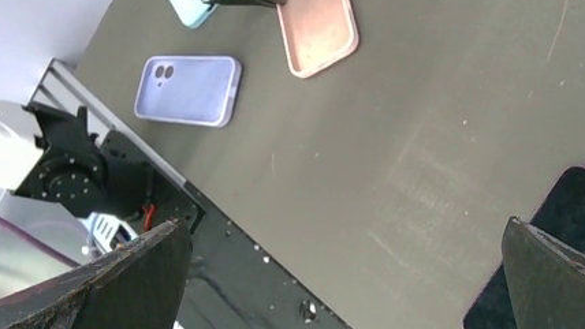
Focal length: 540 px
Question: How far is the pink-cased phone at (319, 25) in front of your fingers, counting only the gripper's forward direction in cm? Number only.
Answer: 35.9

Question: Tell me the sideways offset of the pink-cased phone at (319, 25) relative to the end effector. Report lengths in cm.
Answer: 3.4 to the left

